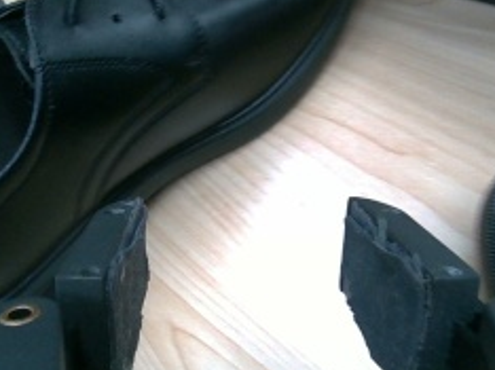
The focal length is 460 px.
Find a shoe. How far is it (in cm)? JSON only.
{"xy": [121, 77], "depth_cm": 17.2}
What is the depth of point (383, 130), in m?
0.22
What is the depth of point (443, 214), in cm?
18.9
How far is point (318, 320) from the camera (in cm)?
18.3
